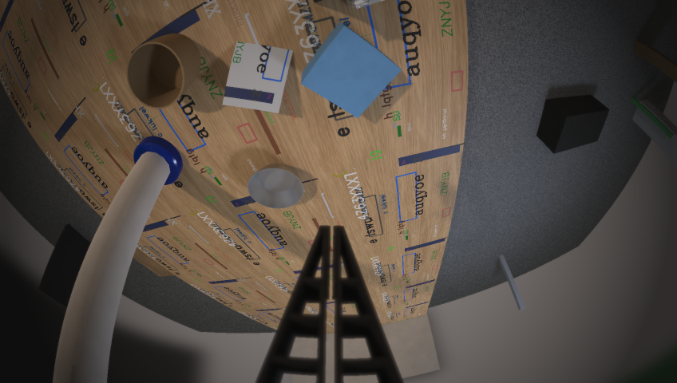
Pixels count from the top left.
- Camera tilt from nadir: 46°
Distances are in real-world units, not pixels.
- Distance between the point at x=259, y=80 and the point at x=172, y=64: 5 inches
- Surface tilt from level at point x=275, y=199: 62°
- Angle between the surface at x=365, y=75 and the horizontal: 0°
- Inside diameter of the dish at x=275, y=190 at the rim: 3 inches
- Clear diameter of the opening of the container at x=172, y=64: 3 inches
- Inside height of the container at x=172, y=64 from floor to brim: 2 inches
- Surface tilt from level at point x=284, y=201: 64°
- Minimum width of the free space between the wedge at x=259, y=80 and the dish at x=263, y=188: 4 inches
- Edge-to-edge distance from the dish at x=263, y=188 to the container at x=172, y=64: 6 inches
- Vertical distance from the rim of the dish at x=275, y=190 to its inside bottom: 1 inch
